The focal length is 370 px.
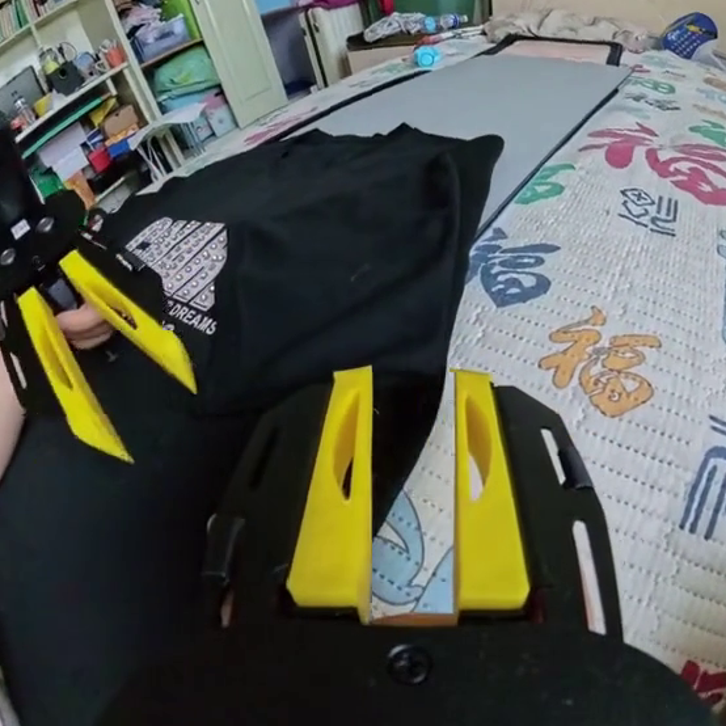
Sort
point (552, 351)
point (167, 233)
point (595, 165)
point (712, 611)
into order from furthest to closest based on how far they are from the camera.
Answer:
1. point (167, 233)
2. point (595, 165)
3. point (552, 351)
4. point (712, 611)

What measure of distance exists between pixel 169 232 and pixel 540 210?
1.928 ft

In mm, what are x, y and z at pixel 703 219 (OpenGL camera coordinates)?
(399, 183, -304)

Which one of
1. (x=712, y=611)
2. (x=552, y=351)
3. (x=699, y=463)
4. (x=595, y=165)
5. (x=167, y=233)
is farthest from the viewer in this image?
(x=167, y=233)

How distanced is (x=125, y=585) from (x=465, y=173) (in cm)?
55.4

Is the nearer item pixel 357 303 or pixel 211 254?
pixel 357 303

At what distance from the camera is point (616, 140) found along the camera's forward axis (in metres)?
0.456

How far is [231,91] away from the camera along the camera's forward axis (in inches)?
107.10

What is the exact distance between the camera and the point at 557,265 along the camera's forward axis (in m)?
0.315

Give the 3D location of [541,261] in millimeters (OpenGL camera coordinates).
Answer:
(170, 101, -324)

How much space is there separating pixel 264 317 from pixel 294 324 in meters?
0.037

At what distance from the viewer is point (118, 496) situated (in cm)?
28.7

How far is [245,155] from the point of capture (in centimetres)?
73.1

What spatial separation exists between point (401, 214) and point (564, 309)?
213mm

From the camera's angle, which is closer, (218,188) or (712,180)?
(712,180)

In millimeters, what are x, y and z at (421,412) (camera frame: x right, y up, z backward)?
(41, -35, -256)

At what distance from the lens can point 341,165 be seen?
0.547m

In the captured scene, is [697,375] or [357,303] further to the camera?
[357,303]

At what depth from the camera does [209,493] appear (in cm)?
26.6

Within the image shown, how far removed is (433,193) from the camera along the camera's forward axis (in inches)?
16.24

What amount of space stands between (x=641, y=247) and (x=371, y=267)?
28.3 cm

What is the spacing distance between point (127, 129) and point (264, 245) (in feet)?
10.668

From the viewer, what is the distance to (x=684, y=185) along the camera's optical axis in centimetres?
35.1
